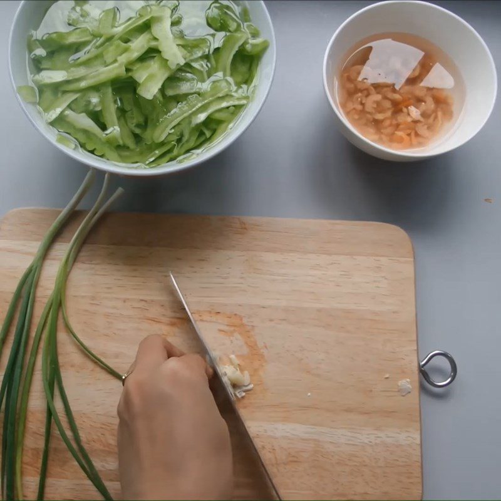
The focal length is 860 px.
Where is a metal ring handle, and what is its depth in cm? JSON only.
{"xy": [429, 359], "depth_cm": 63.4}
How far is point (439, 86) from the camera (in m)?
0.637
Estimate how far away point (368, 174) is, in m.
0.660
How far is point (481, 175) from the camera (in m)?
0.664
